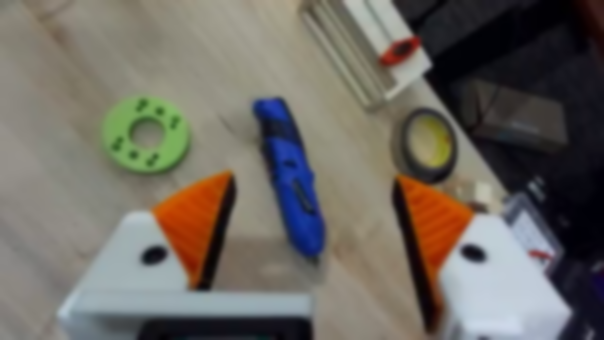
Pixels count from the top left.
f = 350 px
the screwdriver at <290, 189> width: 5.4 cm.
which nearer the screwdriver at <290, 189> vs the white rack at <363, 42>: The screwdriver.
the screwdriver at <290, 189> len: 22.4 cm.
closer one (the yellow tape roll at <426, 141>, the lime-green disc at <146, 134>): The lime-green disc.
